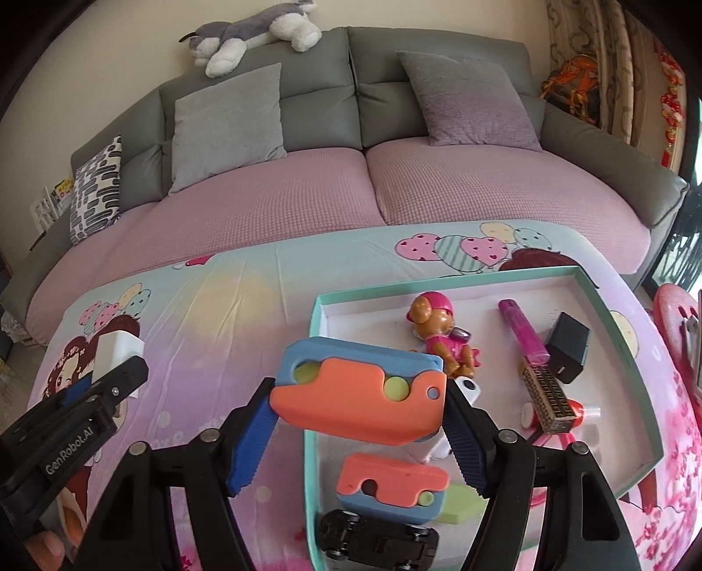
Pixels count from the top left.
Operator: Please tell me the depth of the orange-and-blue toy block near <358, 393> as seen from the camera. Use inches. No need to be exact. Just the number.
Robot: 4
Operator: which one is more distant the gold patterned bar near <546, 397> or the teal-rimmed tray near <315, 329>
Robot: teal-rimmed tray
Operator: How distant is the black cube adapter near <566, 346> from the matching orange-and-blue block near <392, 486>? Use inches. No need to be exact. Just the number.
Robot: 7
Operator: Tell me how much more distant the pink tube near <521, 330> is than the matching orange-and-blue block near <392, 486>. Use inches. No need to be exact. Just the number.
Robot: 2
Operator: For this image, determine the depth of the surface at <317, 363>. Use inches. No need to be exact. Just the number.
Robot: 4
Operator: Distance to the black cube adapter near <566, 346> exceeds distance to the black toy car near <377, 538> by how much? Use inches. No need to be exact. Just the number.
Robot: 2
